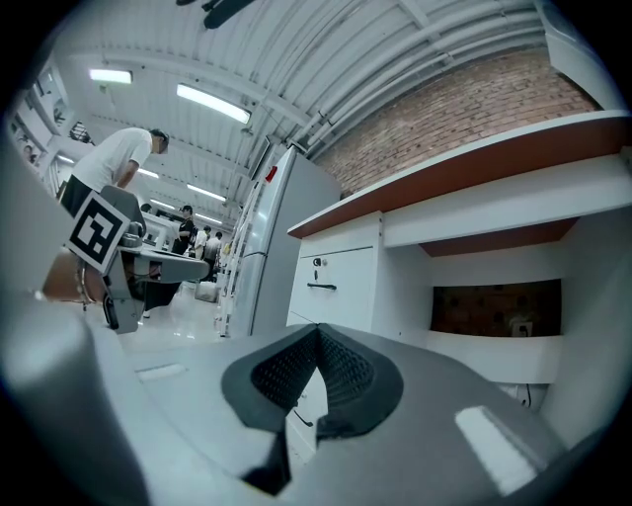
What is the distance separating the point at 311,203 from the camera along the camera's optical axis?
3.376 ft

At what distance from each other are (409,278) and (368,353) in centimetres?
35.7

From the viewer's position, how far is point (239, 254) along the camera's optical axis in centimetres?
113.9

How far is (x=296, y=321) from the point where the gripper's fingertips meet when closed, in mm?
369

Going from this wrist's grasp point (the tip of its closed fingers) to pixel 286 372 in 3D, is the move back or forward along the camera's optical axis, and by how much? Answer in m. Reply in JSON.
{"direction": "back", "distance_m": 0.034}

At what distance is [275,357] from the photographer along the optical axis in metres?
0.07

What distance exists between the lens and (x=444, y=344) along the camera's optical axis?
37.7cm

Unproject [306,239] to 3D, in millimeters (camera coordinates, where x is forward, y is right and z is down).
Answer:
(521, -45, -33)

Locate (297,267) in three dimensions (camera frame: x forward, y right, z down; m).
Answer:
(0.515, -0.076, 0.064)

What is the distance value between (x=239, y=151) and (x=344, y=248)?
3320 millimetres

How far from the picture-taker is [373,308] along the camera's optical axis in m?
0.25

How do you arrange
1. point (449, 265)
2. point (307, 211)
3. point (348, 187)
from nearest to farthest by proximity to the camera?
point (449, 265), point (307, 211), point (348, 187)

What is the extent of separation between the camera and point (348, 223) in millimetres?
367

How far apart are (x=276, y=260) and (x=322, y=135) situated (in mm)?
1783

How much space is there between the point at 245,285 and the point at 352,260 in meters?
0.74

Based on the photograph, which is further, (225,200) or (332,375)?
(225,200)

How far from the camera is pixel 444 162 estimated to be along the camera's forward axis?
149 millimetres

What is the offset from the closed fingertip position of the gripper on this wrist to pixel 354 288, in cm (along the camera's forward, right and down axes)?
(19.1, 7.8, 2.7)

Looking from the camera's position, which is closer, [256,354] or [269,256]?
[256,354]

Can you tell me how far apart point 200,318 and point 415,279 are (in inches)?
71.77

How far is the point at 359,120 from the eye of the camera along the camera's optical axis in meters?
1.43

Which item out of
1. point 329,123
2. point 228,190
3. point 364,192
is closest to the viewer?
point 364,192

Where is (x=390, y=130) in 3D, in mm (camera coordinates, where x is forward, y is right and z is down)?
(1014, 609, -1012)

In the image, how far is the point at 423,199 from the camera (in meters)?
0.23

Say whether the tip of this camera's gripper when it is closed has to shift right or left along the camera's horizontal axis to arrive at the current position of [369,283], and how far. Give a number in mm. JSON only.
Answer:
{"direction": "right", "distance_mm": 102}

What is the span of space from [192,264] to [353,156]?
1.60 m

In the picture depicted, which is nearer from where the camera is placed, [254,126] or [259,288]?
[259,288]
